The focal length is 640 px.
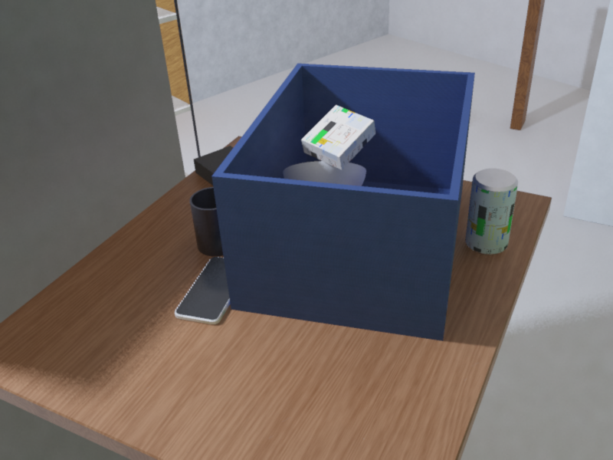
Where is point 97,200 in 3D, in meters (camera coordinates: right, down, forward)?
(-0.421, -0.059, 1.299)

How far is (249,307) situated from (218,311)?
0.143ft

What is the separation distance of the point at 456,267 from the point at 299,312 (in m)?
0.260

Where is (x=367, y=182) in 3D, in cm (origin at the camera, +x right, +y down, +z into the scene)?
(11.3, -8.8, 119.8)

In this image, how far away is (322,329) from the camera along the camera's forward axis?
884 mm

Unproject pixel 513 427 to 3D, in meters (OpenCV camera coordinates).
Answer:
(0.594, 0.568, 1.853)

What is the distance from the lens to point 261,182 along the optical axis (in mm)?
787

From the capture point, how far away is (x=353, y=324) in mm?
881

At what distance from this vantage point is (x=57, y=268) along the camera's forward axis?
4.076 feet

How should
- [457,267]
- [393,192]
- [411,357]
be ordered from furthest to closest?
[457,267]
[411,357]
[393,192]

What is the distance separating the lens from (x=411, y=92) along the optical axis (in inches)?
42.65

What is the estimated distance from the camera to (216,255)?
40.64 inches

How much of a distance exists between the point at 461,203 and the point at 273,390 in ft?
1.703

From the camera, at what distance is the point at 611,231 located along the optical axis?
8.612 feet

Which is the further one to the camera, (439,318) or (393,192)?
(439,318)

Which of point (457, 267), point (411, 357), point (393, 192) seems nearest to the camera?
point (393, 192)

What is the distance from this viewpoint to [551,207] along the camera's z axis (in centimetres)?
278.8

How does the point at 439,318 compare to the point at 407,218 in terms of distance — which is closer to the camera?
the point at 407,218

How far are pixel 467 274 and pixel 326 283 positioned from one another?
0.245 m

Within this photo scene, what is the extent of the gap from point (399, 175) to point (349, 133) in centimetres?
25.7

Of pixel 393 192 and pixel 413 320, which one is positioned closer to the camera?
pixel 393 192

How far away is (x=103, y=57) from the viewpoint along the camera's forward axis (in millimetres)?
1224

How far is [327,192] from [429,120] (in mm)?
407
